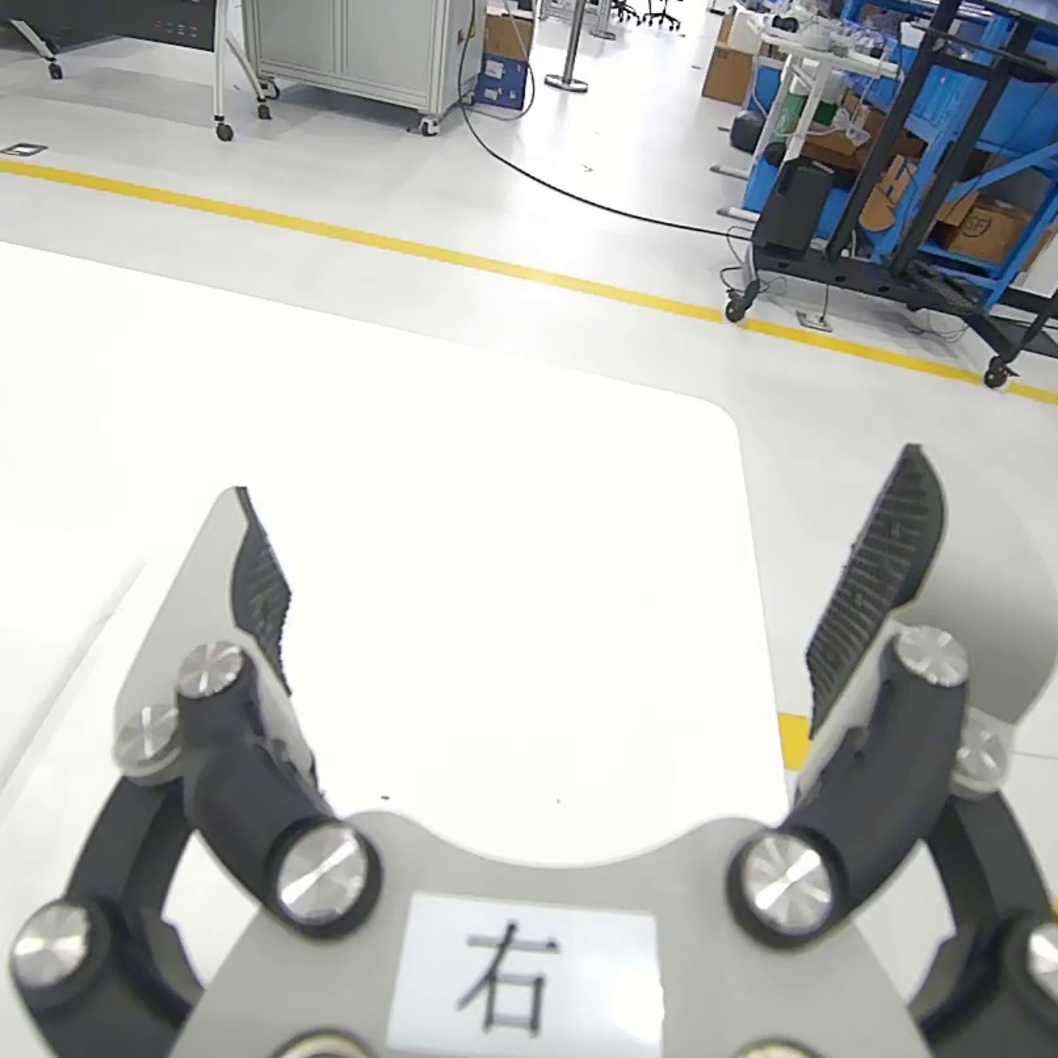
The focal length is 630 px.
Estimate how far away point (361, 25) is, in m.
2.87
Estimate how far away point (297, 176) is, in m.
2.44
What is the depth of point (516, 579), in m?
0.36
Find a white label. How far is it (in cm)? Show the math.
Pixel: (492, 979)
Edges: (397, 972), (661, 996)
Span in the image = sqrt((661 - 397)^2 + (996 - 972)^2) = 265 px
Physical span: about 2.3 cm
Depth = focal length * physical span / span in the image = 630 * 2.3 / 265 = 5.5 cm
